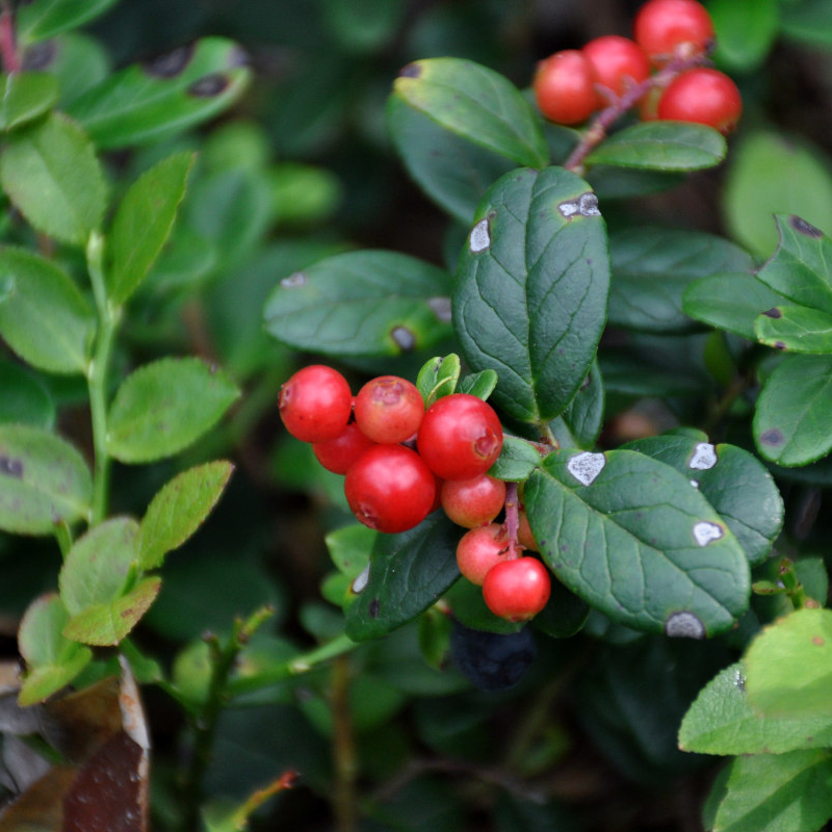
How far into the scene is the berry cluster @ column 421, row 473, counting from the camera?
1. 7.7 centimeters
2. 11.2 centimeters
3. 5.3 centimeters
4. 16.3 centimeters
2.

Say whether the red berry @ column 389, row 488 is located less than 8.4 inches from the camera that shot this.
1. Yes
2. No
1.

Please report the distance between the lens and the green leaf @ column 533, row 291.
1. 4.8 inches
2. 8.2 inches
1.

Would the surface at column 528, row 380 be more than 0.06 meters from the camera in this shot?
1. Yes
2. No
1.

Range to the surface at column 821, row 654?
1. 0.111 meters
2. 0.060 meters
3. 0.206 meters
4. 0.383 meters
1.

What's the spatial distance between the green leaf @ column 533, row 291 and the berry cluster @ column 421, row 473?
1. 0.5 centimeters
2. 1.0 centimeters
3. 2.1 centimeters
3.

